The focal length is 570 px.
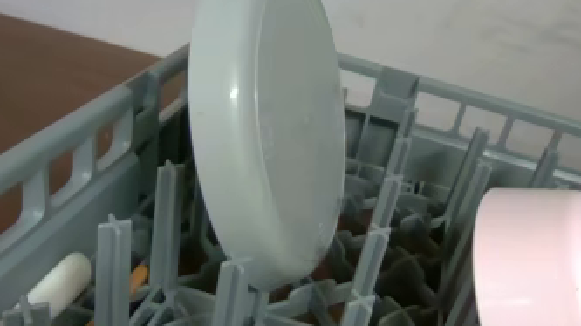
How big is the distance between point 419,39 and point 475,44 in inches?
2.25

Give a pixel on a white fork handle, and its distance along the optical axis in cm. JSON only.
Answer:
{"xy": [61, 283], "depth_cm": 29.6}

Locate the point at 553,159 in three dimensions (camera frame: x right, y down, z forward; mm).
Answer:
(215, -3, 441)

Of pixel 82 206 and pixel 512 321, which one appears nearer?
pixel 512 321

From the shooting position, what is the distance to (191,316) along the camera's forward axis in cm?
30.1

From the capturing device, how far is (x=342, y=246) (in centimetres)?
37.5

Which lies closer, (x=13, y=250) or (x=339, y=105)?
(x=13, y=250)

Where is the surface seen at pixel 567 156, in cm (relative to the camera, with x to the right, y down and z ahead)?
(24.8, -0.6, 48.1)

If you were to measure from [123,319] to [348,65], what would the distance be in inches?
10.90

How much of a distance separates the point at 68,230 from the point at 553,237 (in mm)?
236

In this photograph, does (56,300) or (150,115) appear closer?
(56,300)

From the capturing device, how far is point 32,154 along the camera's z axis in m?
0.26

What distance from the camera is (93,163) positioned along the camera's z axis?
314mm

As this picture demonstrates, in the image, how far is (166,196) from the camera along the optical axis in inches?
11.45

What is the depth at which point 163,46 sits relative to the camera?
25.75 inches

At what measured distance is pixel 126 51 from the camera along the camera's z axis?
2.142 feet

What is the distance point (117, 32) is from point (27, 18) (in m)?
0.11

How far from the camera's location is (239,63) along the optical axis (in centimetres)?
23.3
